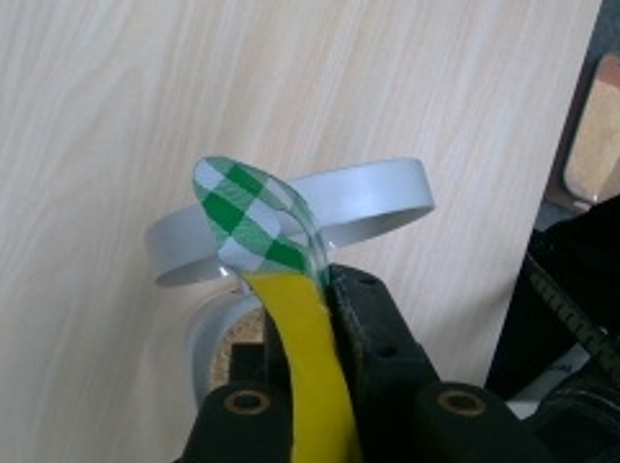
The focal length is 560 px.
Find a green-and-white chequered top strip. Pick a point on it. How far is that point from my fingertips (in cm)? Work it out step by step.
Where the fingertips would meet: at (317, 314), depth ~ 11.4 cm
Green-and-white chequered top strip: at (253, 204), depth ~ 9.1 cm
Ahead = object depth - fingertip depth = 9.1 - 11.4 = -2.3 cm
Right of the fingertips ~ -1.2 cm
Down from the fingertips ~ -1.9 cm
Distance = sqrt(ahead**2 + right**2 + down**2) = sqrt((-2.3)**2 + (-1.2)**2 + (-1.9)**2) = 3.2 cm
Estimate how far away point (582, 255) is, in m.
0.502
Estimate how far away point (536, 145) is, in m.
0.323
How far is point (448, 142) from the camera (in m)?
0.315
